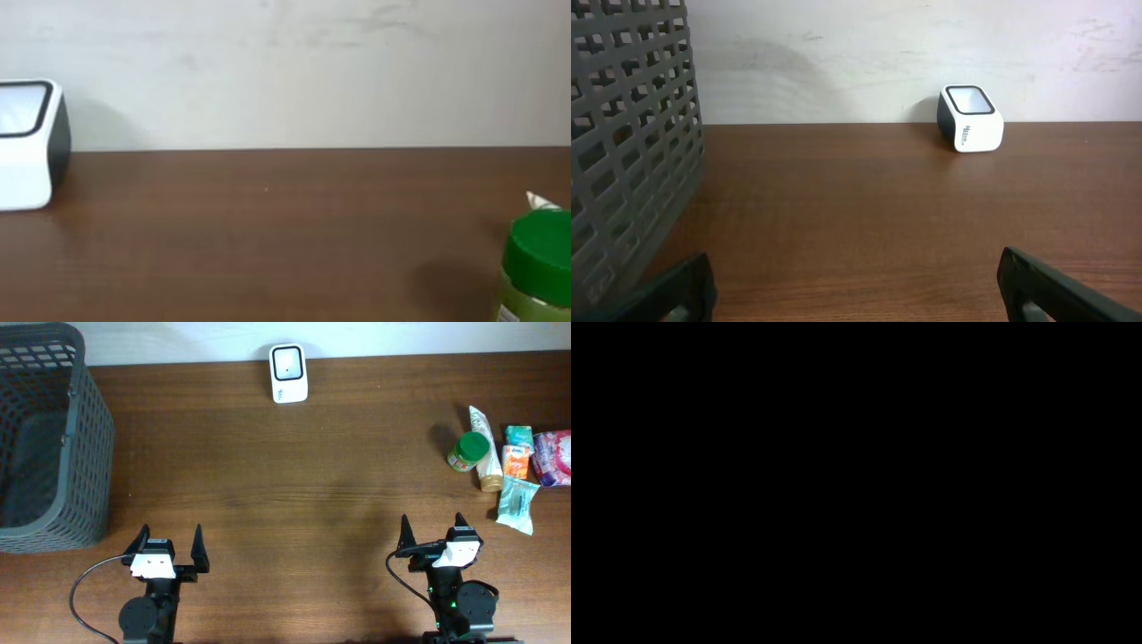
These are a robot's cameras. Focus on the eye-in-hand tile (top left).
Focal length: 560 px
**Depth estimate for the white wall near column 324, row 25, please. I need it in centimeters. Round it.**
59 cm

**Depth estimate for the surface at column 85, row 190, please. I need it in centimeters. Round it.**
54 cm

**Depth estimate for the surface at column 444, row 321, please. I need it in centimeters. Round it.**
37 cm

**Depth estimate for the surface at column 358, row 86, please. I need it in centimeters. Round it.**
61 cm

**Depth estimate for the surface at column 15, row 112, please. I need it in centimeters. Round it.**
53 cm

**Depth estimate for the surface at column 71, row 30, please. I need it in centimeters. Round it.**
58 cm

